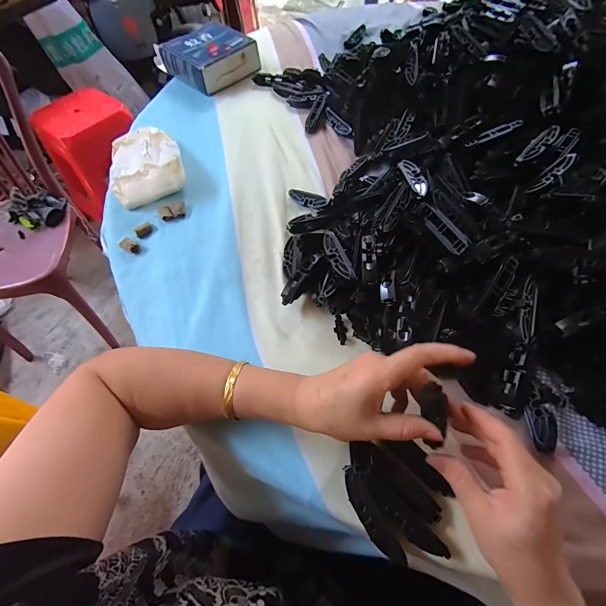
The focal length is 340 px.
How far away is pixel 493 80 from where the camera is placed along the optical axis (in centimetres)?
49.0

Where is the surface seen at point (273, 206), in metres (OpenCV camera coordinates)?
(-0.043, -0.141, 0.496)

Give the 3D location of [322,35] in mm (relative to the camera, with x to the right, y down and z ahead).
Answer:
(45, -623, 796)

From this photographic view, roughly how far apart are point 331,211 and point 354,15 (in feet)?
2.222

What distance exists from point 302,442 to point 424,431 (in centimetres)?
12.1

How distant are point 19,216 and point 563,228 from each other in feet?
4.661

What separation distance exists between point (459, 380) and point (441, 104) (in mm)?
416

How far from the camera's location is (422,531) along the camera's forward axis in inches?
10.80

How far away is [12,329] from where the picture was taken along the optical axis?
1.452 m

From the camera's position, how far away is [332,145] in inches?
22.35

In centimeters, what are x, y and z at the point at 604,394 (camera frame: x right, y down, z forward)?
(29.2, 8.8, 33.0)

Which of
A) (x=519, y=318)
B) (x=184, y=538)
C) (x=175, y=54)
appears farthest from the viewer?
(x=175, y=54)

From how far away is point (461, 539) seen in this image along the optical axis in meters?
0.279

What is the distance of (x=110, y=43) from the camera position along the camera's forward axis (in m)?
1.990

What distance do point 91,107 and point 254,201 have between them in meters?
1.326

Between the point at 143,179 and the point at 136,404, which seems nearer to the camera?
the point at 136,404

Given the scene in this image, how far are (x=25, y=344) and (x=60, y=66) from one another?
1541mm

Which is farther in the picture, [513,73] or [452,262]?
[513,73]

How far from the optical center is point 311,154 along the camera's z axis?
559 mm

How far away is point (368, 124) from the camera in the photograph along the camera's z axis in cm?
54.2

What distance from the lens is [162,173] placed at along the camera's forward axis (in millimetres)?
487

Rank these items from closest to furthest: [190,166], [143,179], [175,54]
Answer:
1. [143,179]
2. [190,166]
3. [175,54]
